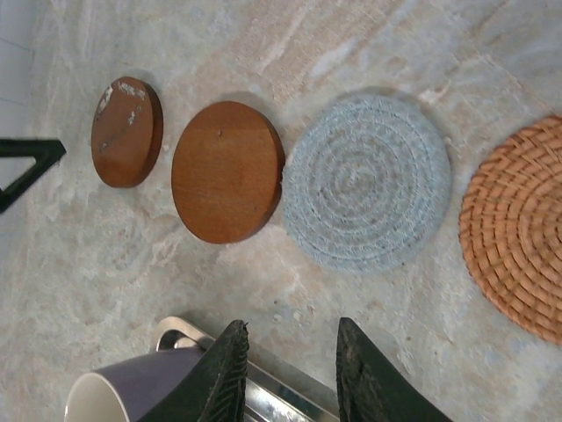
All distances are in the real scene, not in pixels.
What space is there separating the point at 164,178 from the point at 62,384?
31.0 cm

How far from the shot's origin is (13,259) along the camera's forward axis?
51.3cm

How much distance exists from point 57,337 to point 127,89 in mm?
323

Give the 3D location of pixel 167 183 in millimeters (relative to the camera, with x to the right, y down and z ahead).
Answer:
(-107, -26, 314)

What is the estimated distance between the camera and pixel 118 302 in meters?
0.355

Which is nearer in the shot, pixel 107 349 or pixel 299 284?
pixel 299 284

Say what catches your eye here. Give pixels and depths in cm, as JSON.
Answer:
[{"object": "rattan coaster", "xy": [519, 224], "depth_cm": 16.1}, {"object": "smooth wooden coaster", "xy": [226, 172], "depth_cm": 25.8}, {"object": "grey woven coaster", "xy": [366, 181], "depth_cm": 20.2}]

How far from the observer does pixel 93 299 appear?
38.2cm

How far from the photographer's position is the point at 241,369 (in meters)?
0.082

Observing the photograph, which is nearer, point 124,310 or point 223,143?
point 223,143

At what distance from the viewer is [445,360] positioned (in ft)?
0.597

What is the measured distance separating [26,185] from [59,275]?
180 mm

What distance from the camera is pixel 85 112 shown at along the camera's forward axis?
0.402 m

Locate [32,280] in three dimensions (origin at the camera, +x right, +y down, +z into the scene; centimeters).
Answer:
(-35.3, 9.7, 47.5)

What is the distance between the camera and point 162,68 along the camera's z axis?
0.322m

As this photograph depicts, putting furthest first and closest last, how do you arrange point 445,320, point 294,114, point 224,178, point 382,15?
point 224,178 → point 294,114 → point 382,15 → point 445,320

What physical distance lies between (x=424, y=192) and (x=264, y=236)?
0.378 ft

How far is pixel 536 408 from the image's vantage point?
0.160 meters
